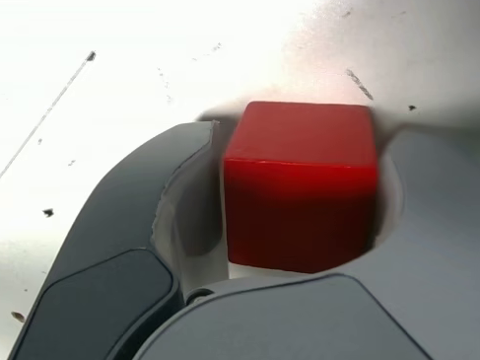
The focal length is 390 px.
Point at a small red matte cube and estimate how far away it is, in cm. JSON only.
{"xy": [302, 160], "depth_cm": 10.0}
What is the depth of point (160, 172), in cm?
9.7
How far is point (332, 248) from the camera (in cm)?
10.9
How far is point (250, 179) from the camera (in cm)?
10.5
